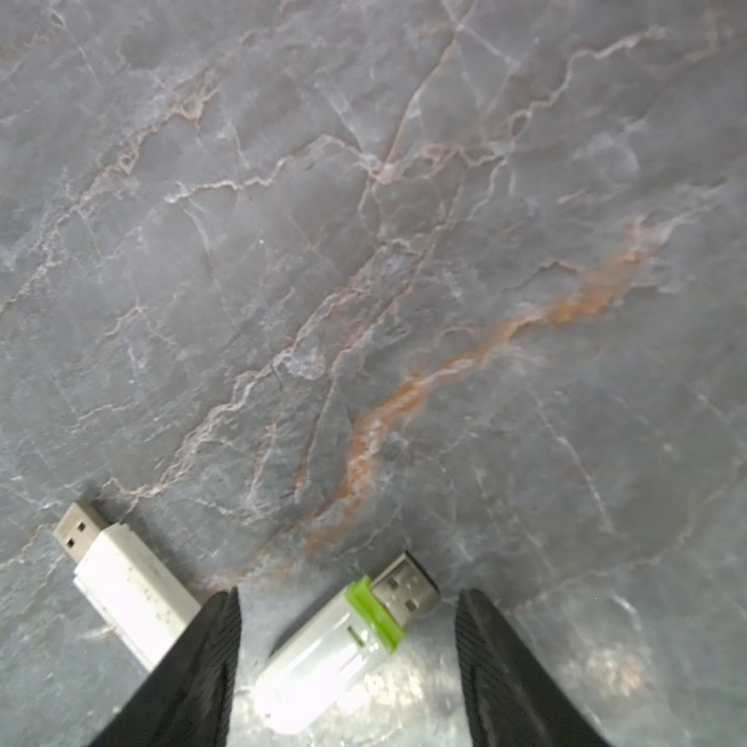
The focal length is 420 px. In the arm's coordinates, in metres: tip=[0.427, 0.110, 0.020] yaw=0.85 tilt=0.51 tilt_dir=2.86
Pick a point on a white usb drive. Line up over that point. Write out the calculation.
White usb drive: at (355, 631)
Going straight down, the gripper lands at: (355, 600)
Gap right in the picture: about 0.000 m
Gap up in the picture: about -0.006 m
Picture right, in the arm's axes = (cos(yaw), sin(yaw)) = (cos(0.85), sin(0.85)) = (0.660, 0.751)
Picture up, in the arm's axes = (-sin(yaw), cos(yaw)) = (-0.751, 0.660)
Move = gap right * picture right + gap up * picture up = 0.000 * (0.660, 0.751) + (-0.006) * (-0.751, 0.660) = (0.005, -0.004) m
Target = tip + move = (0.427, 0.110) + (0.005, -0.004) = (0.432, 0.106) m
Length of the move = sqrt(0.005^2 + (-0.004)^2) = 0.006 m
Lined up to begin with (within 0.02 m)? 0.006 < 0.02, so yes
